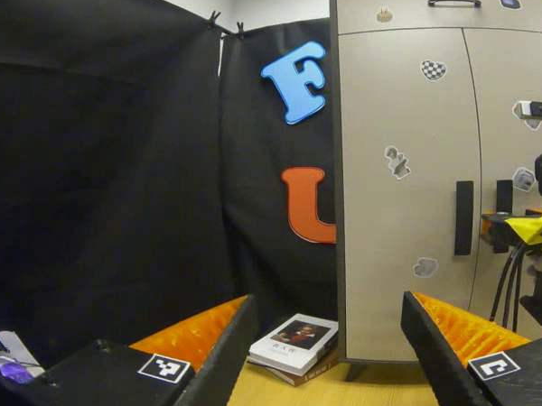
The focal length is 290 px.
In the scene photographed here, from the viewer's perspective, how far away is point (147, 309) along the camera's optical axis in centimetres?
80.4

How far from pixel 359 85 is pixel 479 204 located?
330mm

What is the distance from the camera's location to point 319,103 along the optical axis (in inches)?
38.61

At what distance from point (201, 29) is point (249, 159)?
2.030ft

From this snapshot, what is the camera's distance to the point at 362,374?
640mm

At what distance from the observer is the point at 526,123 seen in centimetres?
34.4

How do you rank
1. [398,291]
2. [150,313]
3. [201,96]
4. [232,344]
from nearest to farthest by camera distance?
[232,344], [398,291], [150,313], [201,96]

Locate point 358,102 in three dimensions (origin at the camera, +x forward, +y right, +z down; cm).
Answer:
(47.0, 15.1, -20.5)

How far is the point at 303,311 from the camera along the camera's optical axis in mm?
1104

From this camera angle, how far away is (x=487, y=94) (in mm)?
368

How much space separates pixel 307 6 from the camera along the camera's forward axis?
1266mm

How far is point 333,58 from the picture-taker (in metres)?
0.476

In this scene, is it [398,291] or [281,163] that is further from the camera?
[281,163]

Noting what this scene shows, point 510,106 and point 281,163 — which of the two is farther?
point 281,163

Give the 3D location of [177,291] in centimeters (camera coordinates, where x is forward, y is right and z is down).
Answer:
(89.3, -32.2, 33.6)

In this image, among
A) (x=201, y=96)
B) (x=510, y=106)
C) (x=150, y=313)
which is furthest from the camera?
(x=201, y=96)

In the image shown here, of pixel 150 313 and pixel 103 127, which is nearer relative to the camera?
pixel 103 127

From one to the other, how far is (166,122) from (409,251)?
0.807m

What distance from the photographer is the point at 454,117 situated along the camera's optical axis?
0.403m

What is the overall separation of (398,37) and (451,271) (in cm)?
51.8

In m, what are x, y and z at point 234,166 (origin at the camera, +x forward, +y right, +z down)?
(1.077, -0.141, -0.153)

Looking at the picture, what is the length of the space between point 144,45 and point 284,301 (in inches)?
46.30

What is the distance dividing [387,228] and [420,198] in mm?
87
